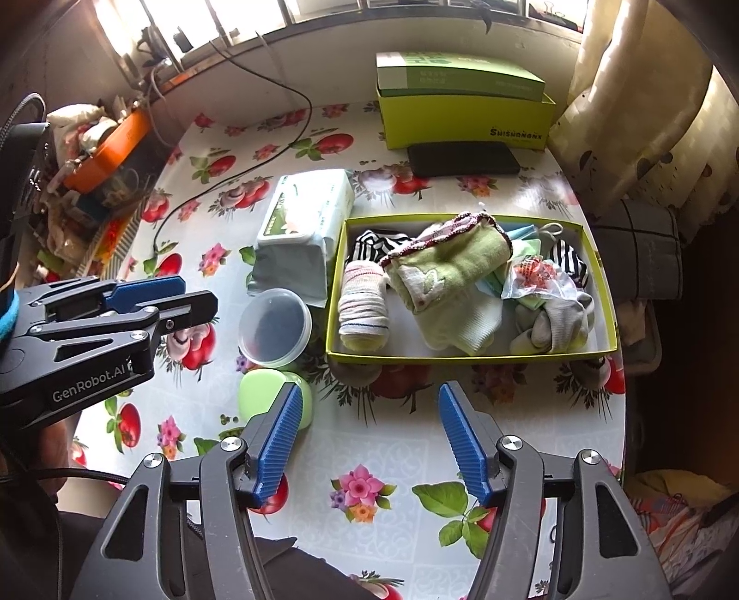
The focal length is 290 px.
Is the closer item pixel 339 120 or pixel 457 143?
pixel 457 143

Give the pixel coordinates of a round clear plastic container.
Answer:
[275, 328]

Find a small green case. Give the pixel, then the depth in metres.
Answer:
(258, 392), 0.210 metres

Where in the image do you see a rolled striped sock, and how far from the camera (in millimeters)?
(363, 307), 242 millimeters

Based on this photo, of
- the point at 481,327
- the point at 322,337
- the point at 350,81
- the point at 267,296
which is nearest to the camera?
the point at 481,327

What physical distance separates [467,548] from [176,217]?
2.141 feet

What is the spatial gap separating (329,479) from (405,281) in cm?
19.0

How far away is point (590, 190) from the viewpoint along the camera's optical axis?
366 mm

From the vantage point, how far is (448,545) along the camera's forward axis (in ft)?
0.605

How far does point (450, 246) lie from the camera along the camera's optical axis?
0.216 metres

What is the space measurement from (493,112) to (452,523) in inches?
20.04

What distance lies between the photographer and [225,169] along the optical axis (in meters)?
0.461

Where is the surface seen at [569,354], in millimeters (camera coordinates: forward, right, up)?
(203, 176, -36)

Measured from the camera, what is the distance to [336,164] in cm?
39.8

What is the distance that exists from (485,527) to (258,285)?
331 mm

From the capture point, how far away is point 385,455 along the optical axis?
0.757 ft

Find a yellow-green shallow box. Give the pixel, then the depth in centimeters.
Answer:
(467,358), 22.0 centimeters

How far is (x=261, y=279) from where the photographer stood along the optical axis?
0.287 m

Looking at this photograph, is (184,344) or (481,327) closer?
(481,327)

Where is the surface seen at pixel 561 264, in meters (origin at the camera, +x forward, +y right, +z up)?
(0.249, 0.206, 0.052)

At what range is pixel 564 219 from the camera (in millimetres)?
296
